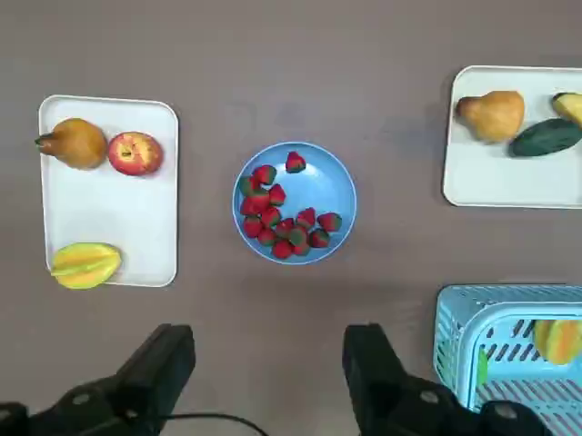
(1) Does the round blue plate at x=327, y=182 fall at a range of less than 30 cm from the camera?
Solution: no
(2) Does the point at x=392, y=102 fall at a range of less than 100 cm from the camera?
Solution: yes
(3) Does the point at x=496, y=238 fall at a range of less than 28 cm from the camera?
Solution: no
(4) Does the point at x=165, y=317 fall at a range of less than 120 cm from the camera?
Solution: yes
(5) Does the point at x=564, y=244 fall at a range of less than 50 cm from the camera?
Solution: no
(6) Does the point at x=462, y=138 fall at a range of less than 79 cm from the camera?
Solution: yes
